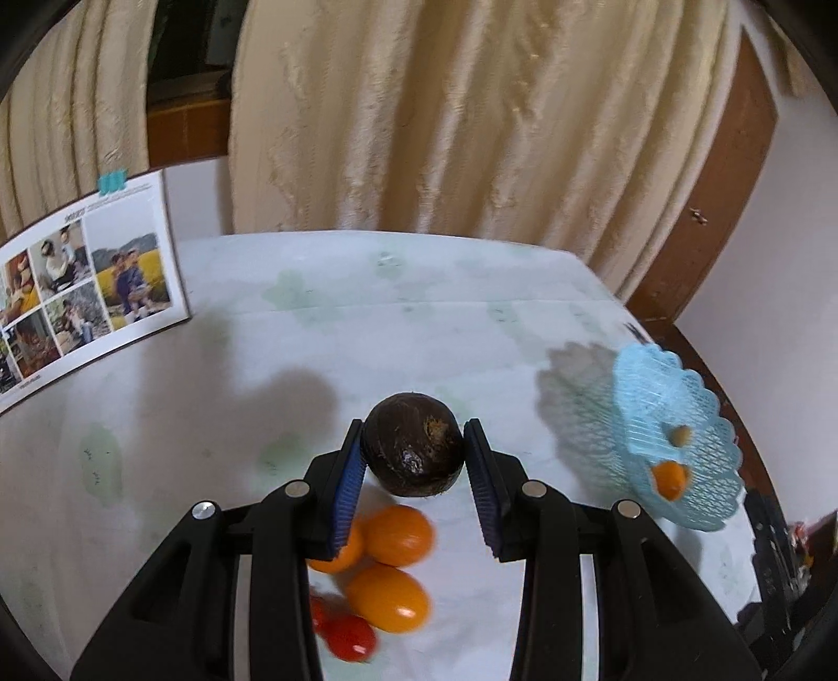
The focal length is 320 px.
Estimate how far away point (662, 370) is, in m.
0.297
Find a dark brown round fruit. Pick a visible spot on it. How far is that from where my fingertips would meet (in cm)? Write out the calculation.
Where the fingertips would meet: at (415, 430), depth ≈ 13.1 cm
Dark brown round fruit: at (412, 452), depth ≈ 10.1 cm
Forward = object depth - fingertip depth = 10.1 - 13.1 = -3.0 cm
Right of the fingertips ≈ -0.1 cm
Down from the fingertips ≈ 0.0 cm
Straight-line distance = √(forward² + right² + down²) = √((-3.0)² + (-0.1)² + 0.0²) = 3.0 cm
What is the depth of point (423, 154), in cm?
48.7
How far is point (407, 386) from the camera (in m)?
0.258
